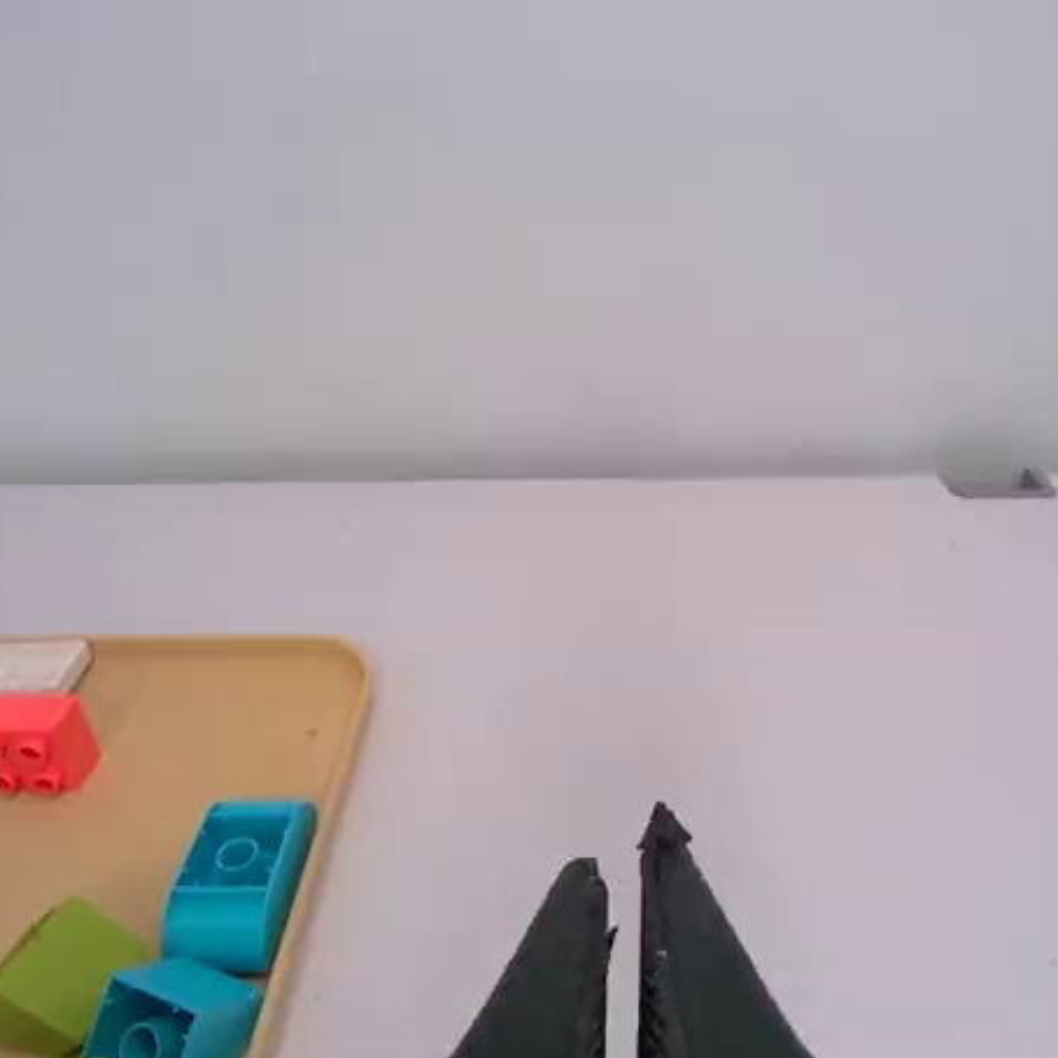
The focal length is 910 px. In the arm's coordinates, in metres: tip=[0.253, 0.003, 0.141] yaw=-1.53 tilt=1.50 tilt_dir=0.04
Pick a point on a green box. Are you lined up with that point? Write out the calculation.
Green box: pixel (33, 1003)
Going straight down, the gripper lands: below the image
Gap right in the image ≈ -0.166 m
Gap up in the image ≈ 0.094 m
Image right, in the arm's axes = (cos(yaw), sin(yaw)) = (cos(-1.53), sin(-1.53)) = (0.041, -0.999)
Image up, in the arm's axes = (-sin(yaw), cos(yaw)) = (0.999, 0.041)
Move = gap right × image right + gap up × image up = -0.166 × (0.041, -0.999) + 0.094 × (0.999, 0.041) = (0.087, 0.170) m
New position = tip + move = (0.253, 0.003) + (0.087, 0.170) = (0.340, 0.173) m
Distance to move = √(0.087² + 0.170²) = 0.191 m
Lined up (within 0.02 m)? 0.191 ≥ 0.02, so no
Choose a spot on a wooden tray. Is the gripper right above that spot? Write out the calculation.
Wooden tray: pixel (206, 721)
Going straight down, the gripper lands: below the image
Gap right in the image ≈ -0.176 m
Gap up in the image ≈ 0.234 m
Image right, in the arm's axes = (cos(yaw), sin(yaw)) = (cos(-1.53), sin(-1.53)) = (0.041, -0.999)
Image up, in the arm's axes = (-sin(yaw), cos(yaw)) = (0.999, 0.041)
Move = gap right × image right + gap up × image up = -0.176 × (0.041, -0.999) + 0.234 × (0.999, 0.041) = (0.227, 0.185) m
New position = tip + move = (0.253, 0.003) + (0.227, 0.185) = (0.480, 0.188) m
Distance to move = √(0.227² + 0.185²) = 0.293 m
Lined up (within 0.02 m)? 0.293 ≥ 0.02, so no
